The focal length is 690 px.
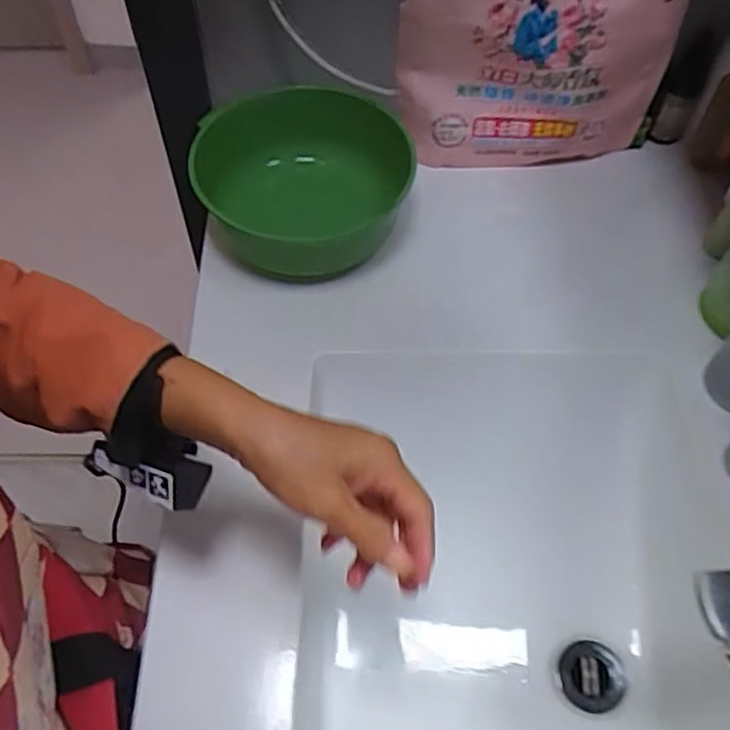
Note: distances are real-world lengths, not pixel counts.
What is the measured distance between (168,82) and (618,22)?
42.7 cm

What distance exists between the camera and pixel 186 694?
0.452 metres

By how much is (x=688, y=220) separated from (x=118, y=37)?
1890 mm

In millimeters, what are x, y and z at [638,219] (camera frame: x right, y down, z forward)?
(271, -144, 701)

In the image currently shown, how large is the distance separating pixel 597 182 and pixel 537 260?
0.466ft

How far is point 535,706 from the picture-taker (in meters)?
0.579

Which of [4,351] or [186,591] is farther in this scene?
[186,591]

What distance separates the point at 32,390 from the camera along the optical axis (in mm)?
393

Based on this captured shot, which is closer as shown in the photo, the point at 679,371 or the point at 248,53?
the point at 679,371

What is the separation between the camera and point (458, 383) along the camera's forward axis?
606 mm

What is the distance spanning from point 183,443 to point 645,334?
41.3 centimetres

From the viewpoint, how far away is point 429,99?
2.177ft

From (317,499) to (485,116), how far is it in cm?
47.2

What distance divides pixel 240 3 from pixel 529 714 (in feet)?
2.174

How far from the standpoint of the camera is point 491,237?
2.207 ft

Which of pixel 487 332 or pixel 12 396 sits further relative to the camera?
pixel 487 332

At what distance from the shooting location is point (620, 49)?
2.081 feet

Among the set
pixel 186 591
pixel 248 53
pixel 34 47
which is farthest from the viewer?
pixel 34 47

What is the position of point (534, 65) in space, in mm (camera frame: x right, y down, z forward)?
(150, -265, 629)

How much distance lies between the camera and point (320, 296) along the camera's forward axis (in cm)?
64.7

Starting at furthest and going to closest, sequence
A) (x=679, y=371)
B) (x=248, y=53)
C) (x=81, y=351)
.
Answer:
(x=248, y=53), (x=679, y=371), (x=81, y=351)

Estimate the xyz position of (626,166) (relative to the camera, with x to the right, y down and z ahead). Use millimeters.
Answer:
(276, -209, 749)

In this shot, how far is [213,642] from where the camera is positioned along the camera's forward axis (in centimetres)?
46.4
